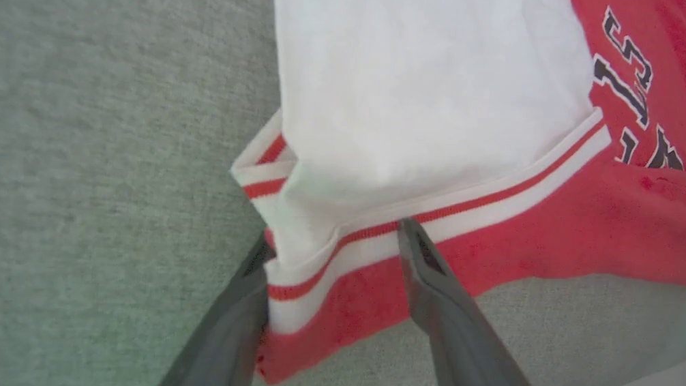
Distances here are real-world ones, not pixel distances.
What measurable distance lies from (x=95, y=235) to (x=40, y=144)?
0.92 inches

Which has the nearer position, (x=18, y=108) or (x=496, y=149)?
(x=18, y=108)

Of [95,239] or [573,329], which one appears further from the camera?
[573,329]

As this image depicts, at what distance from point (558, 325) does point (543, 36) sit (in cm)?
14.7

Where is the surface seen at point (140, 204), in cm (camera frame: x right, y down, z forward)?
(-4.9, 0.3, 8.4)

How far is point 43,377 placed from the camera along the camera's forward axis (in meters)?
0.078

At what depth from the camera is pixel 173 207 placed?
87mm

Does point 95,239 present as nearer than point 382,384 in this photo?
Yes

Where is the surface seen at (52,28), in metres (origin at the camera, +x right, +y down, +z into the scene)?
(-0.064, -0.036, 0.073)

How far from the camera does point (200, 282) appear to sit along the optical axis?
0.299ft

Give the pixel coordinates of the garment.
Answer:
(434, 80)

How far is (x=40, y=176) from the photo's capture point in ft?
0.246

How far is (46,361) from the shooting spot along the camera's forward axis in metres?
0.078

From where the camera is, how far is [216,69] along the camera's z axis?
0.288ft

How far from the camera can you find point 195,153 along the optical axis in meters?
0.088

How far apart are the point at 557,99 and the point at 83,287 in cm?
17.7

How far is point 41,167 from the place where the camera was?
7.5 centimetres

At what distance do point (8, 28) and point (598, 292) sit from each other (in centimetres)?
27.2
